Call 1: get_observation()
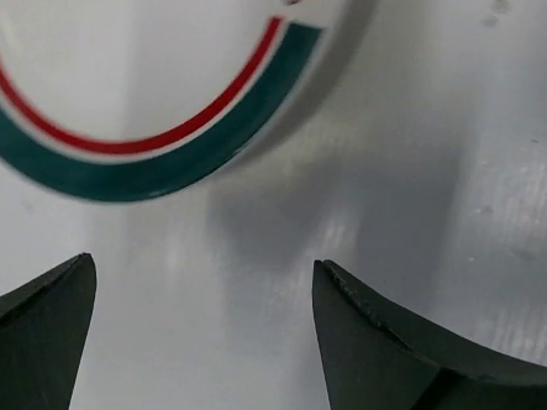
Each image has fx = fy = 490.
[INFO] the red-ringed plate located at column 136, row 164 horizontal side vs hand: Left
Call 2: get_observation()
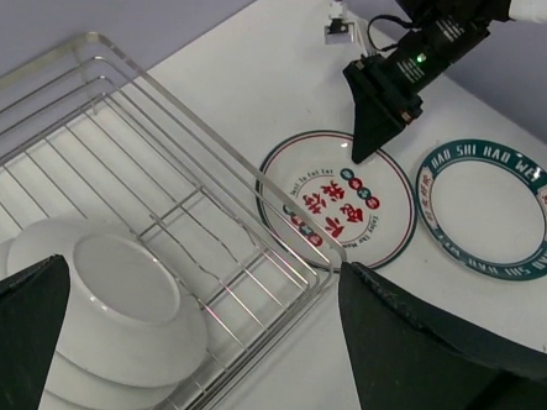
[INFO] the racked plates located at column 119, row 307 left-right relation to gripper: Left
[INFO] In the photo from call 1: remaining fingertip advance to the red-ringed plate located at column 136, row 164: 58mm
